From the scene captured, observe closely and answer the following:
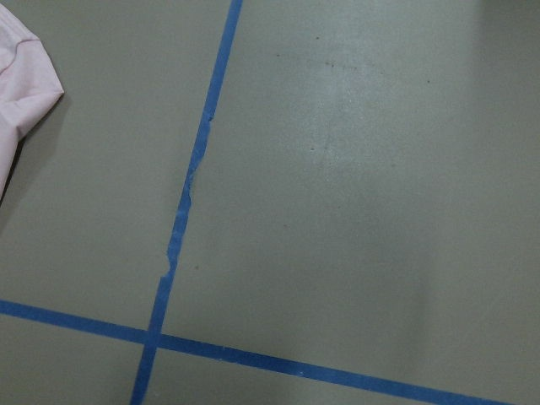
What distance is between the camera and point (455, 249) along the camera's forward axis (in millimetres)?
300

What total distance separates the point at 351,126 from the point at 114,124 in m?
0.196

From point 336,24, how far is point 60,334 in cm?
33.6

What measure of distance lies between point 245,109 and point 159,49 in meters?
0.094

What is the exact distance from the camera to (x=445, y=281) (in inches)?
11.65

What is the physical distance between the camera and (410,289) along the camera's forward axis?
29.5 centimetres

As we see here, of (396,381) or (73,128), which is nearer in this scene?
(396,381)

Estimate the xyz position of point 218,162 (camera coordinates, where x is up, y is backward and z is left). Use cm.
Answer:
(3.2, -31.6, 4.3)

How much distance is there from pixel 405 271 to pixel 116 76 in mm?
286

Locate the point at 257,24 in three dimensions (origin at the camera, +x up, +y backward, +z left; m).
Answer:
(0.155, -0.341, 0.012)

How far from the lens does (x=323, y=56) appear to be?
333 millimetres

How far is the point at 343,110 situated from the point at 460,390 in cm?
22.9

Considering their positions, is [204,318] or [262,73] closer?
[204,318]

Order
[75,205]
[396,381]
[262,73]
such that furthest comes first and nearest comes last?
[262,73], [75,205], [396,381]

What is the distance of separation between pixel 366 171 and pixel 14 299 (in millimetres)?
290

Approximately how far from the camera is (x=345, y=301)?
29.4cm

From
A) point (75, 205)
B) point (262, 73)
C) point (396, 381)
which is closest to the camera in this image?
point (396, 381)

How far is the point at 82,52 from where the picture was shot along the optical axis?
33.8cm

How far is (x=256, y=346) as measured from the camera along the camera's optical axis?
28.8 cm

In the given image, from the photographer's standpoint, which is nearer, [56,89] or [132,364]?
[132,364]

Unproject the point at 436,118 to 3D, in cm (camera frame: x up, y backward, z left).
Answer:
(6.8, -32.1, -13.6)

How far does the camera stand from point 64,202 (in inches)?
12.27

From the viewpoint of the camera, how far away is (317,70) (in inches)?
13.03
